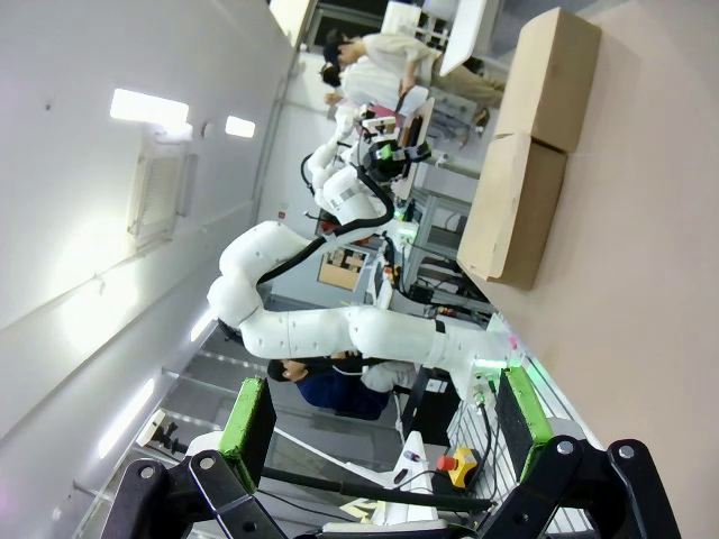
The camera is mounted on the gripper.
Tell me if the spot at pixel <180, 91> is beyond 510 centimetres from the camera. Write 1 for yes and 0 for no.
0
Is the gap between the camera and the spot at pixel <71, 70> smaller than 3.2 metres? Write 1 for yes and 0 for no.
1
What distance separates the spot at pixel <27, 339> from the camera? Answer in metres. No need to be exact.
1.61 metres
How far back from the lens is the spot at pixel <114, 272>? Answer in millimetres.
2389 millimetres
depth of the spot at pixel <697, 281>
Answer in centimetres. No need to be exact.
31 centimetres
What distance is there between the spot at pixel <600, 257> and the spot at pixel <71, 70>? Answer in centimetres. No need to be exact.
225 centimetres
